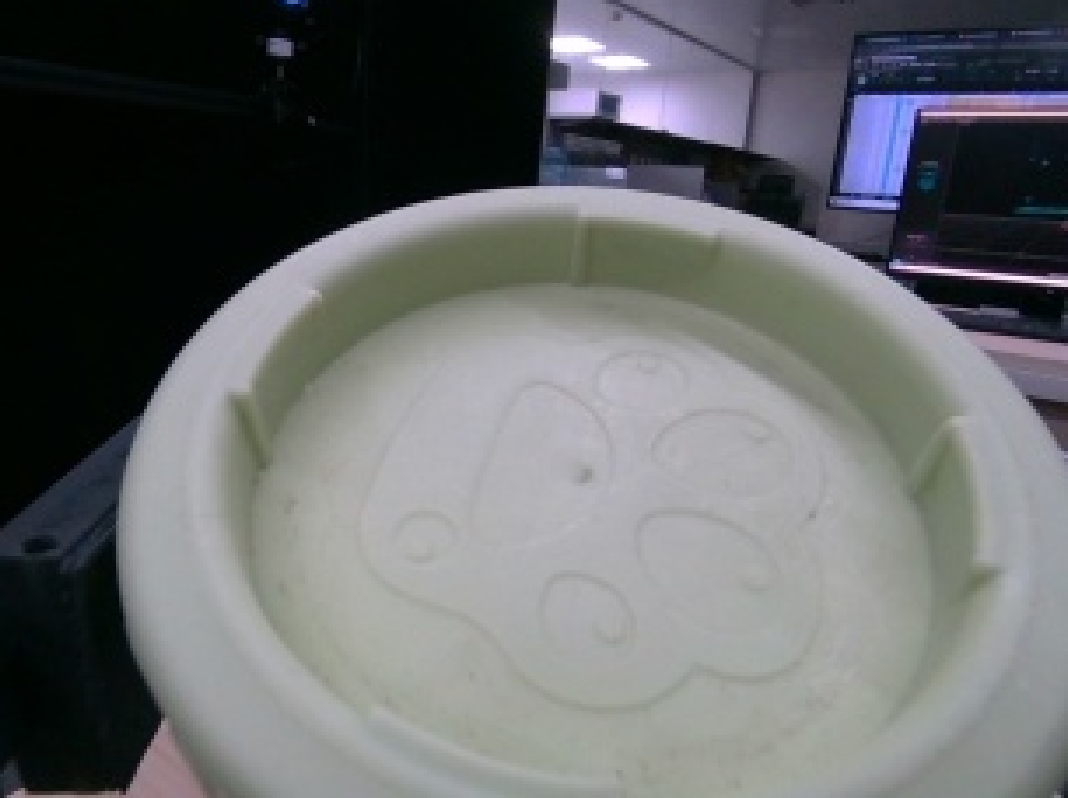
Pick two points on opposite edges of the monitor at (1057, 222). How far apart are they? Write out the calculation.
True span ~ 38.4 cm
Endpoints: (1057, 110), (1057, 309)
Span in the image = 309 - 110 = 199 px
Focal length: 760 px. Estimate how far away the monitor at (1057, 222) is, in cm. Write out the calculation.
Depth = focal length * true span / span in the image = 760 * 38.4 / 199 = 146.7 cm
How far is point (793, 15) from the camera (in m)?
3.941
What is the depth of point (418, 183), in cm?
147.7
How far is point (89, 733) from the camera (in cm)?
7.0
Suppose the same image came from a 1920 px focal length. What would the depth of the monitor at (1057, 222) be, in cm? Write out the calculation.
Depth = focal length * true span / span in the image = 1920 * 38.4 / 199 = 370.5 cm
